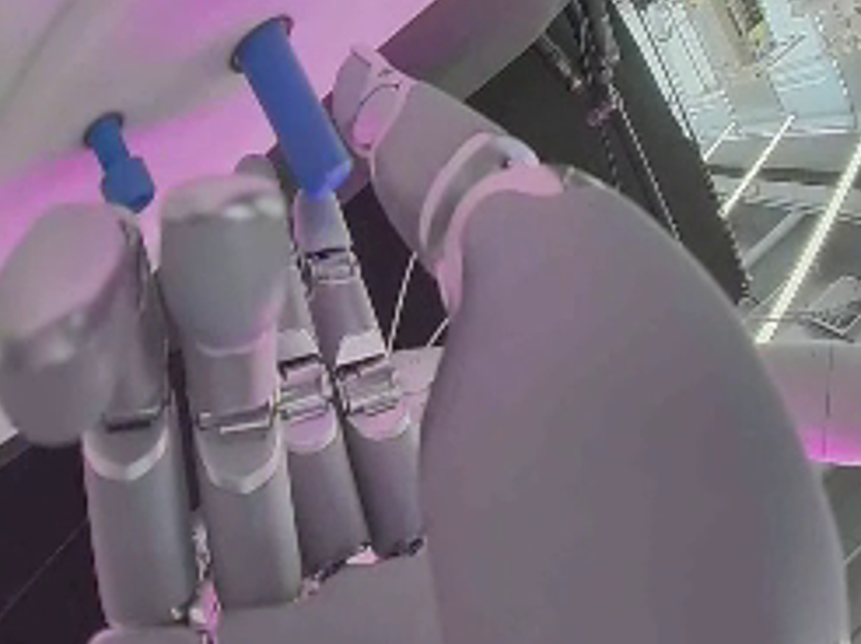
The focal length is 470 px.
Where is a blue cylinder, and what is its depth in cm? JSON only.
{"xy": [316, 152], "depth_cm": 12.1}
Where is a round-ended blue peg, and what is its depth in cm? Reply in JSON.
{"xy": [127, 183], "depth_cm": 9.7}
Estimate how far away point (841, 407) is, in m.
0.321
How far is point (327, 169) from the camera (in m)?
0.121
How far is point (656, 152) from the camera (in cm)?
136.6
